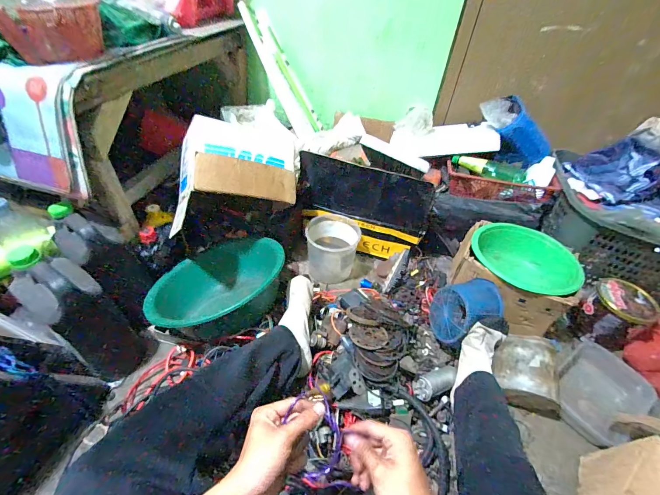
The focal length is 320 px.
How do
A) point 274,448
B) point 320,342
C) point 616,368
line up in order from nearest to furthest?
point 274,448 → point 320,342 → point 616,368

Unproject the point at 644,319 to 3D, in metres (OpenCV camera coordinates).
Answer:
(0.838, 0.193, 0.840)

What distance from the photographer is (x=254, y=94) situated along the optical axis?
1.24 meters

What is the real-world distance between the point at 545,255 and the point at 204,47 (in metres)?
1.16

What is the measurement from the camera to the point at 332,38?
1.11 m

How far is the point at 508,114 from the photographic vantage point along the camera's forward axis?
957 mm

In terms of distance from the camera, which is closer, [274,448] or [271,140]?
[274,448]

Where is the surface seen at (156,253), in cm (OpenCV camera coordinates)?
(-46.8, 1.6, 84.9)

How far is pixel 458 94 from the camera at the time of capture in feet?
3.57

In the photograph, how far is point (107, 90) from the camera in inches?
25.73

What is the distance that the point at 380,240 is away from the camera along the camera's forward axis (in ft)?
3.53

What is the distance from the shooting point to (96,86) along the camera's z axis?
624 mm

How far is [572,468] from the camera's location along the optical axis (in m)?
0.68

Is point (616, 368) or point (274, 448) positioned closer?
point (274, 448)

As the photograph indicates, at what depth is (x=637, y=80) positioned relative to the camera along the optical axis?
3.229 feet

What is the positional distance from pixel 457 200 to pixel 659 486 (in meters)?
0.77

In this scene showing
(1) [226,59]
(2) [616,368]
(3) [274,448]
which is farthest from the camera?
(1) [226,59]

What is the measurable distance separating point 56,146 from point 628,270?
143.6 centimetres

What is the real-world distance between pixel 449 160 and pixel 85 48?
977mm

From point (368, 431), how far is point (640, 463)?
53.1cm

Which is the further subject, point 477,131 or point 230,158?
point 477,131

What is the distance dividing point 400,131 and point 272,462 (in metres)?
1.04

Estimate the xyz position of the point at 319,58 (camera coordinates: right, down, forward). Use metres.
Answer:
(-0.038, -0.691, 1.155)
